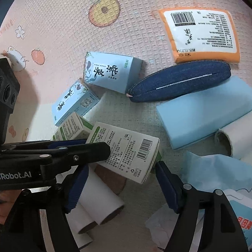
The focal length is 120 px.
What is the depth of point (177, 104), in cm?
13.3
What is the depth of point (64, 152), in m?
0.085
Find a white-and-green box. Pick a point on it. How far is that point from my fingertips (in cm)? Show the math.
Where the fingertips would meet: pixel (121, 162), depth ≈ 12.9 cm
White-and-green box: pixel (124, 153), depth ≈ 11.1 cm
Ahead = object depth - fingertip depth = 11.1 - 12.9 = -1.8 cm
Right of the fingertips ≈ 0.3 cm
Down from the fingertips ≈ -1.4 cm
Distance = √(ahead² + right² + down²) = √((-1.8)² + 0.3² + (-1.4)²) = 2.3 cm
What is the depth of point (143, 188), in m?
0.137
